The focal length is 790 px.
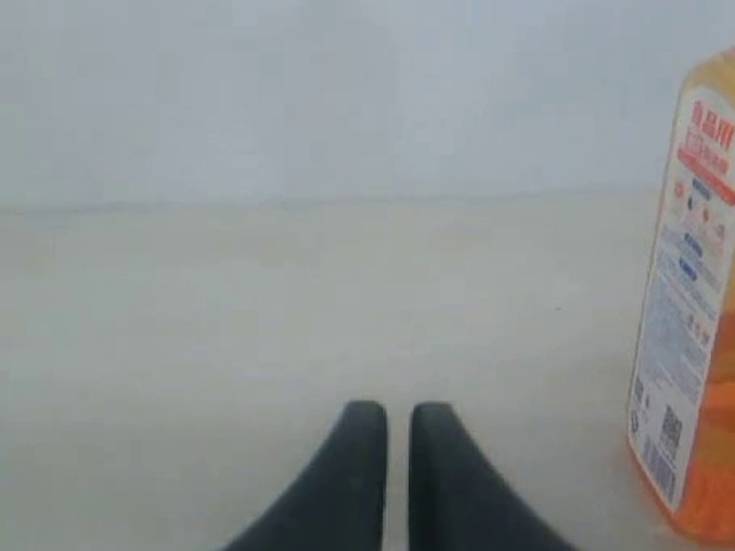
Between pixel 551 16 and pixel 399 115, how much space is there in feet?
0.461

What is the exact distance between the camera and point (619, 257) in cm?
59.1

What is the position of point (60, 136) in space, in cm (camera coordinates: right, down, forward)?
(-24.4, -11.1, 65.4)

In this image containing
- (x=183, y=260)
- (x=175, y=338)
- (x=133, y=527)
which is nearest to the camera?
(x=133, y=527)

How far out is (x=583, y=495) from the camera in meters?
0.382

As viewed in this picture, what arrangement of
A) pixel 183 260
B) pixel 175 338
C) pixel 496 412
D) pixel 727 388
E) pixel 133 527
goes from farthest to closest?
pixel 183 260 > pixel 175 338 > pixel 496 412 > pixel 133 527 > pixel 727 388

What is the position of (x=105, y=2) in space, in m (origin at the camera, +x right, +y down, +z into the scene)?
(-0.192, -0.201, 0.602)

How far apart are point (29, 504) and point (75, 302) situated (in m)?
0.193

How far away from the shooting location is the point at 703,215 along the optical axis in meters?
0.311

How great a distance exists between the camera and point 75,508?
39.0 centimetres

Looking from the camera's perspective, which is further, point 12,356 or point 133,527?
point 12,356

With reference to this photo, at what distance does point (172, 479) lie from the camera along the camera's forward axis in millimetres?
404

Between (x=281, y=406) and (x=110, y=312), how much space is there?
0.539 feet

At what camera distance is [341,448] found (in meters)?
0.111

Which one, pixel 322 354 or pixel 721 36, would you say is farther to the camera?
pixel 721 36

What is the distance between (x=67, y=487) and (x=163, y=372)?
0.318 feet

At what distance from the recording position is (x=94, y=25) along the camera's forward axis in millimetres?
610

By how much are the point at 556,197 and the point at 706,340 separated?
390mm

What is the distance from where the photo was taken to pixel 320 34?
0.615m

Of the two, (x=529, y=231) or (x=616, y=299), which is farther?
(x=529, y=231)

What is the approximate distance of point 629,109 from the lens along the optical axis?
65.1 centimetres

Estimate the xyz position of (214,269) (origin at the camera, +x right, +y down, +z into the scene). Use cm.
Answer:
(-11.3, -0.5, 59.5)

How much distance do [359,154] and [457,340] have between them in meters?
0.227
